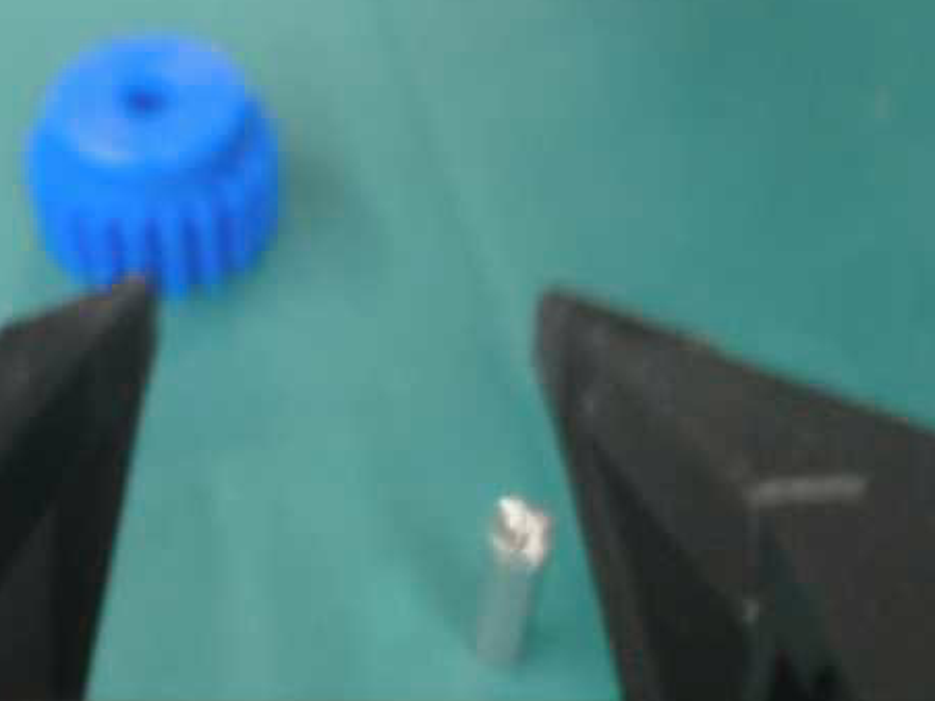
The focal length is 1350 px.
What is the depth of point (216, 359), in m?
0.34
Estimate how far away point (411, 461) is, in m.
0.32
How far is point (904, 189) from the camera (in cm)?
39.1
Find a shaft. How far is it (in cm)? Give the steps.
Location: (513, 581)
Opposite edges: (486, 578), (535, 584)
Span in the image = √((535 − 486)² + (584 − 578)²) = 49 px
True span ≈ 1.0 cm
Distance = focal length × true span ÷ span in the image = 1350 × 1.0 ÷ 49 = 27.6 cm
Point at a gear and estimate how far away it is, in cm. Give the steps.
Location: (152, 160)
Opposite edges: (144, 36), (159, 286)
Span in the image = √((159 − 144)² + (286 − 36)²) = 250 px
True span ≈ 6.7 cm
Distance = focal length × true span ÷ span in the image = 1350 × 6.7 ÷ 250 = 36.2 cm
